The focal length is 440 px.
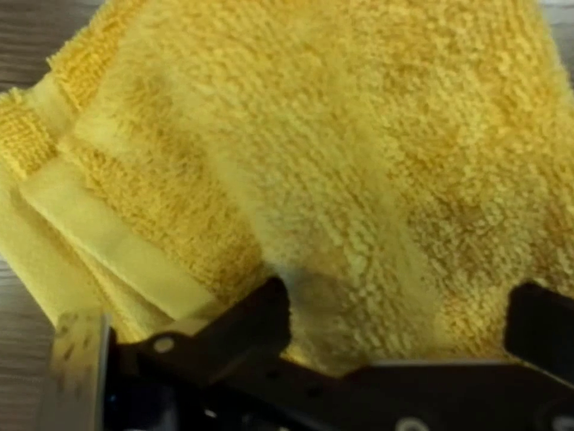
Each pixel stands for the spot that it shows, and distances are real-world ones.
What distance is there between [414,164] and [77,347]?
0.099 metres

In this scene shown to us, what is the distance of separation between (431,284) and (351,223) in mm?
32

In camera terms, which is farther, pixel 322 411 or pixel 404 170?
pixel 404 170

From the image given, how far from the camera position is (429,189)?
0.421 ft

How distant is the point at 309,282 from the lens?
13.1cm

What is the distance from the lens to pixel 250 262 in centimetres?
13.7

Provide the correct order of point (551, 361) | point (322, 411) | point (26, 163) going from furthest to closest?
point (26, 163) → point (551, 361) → point (322, 411)

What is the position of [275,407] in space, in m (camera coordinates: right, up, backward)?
(-0.002, -0.033, -0.077)

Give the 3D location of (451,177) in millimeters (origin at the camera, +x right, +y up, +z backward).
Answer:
(49, 11, -127)

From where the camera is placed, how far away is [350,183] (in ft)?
0.410

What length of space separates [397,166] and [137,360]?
8.6 centimetres

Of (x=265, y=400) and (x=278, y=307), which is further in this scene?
(x=278, y=307)

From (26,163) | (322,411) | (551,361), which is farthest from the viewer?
(26,163)

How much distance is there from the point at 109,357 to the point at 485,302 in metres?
0.104

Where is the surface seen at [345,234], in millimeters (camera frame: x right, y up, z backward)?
(17, -6, -125)

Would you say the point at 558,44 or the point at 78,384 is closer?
the point at 78,384

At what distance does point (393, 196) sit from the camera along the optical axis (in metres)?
0.129

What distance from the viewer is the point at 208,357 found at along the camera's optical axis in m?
0.098

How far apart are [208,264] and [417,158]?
0.235 ft

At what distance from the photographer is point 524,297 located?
12.3 cm

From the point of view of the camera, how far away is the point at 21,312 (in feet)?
0.582

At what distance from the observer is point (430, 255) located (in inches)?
5.17
